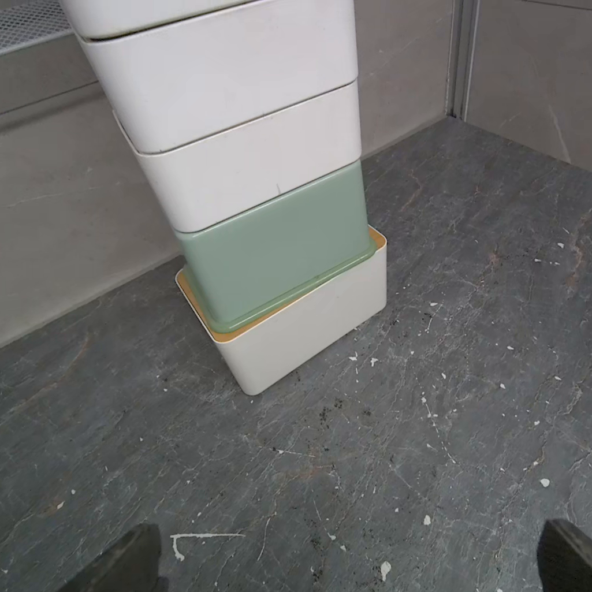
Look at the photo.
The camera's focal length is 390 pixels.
The TCP must translate sideways to align with the sage green box at (x=293, y=241), by 5 centimeters to the left.
Depth-wise, along the approach, the sage green box at (x=293, y=241) lies in front of the fingers by 29 centimeters.
